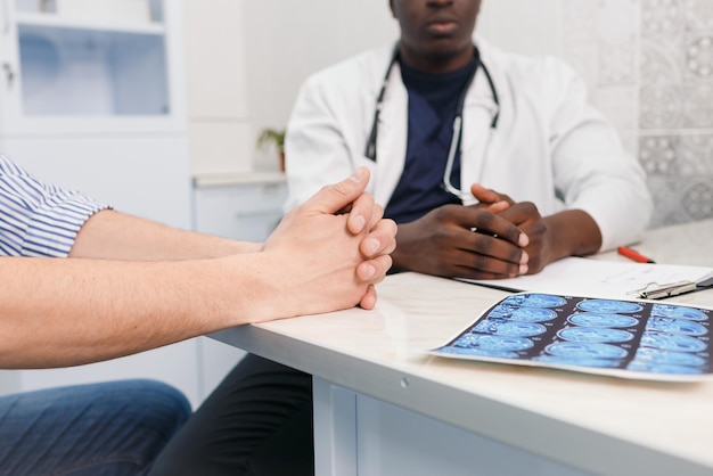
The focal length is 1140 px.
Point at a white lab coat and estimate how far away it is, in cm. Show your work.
Position in the image: (500, 161)
Endpoints: (292, 113), (640, 167)
Apparent size = sqrt((640 - 292)^2 + (167 - 113)^2) = 352 px
Actual size: about 52.2 cm
Depth = focal length * actual size / apparent size = 1140 * 52.2 / 352 = 169.1 cm
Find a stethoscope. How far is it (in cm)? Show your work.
Position in the image: (456, 121)
Endpoints: (374, 121), (497, 122)
Apparent size = sqrt((497 - 374)^2 + (122 - 121)^2) = 123 px
Actual size: about 17.9 cm
Depth = focal length * actual size / apparent size = 1140 * 17.9 / 123 = 165.9 cm
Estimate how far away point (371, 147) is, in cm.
166.0
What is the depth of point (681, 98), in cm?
178.3
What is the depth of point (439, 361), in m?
0.974
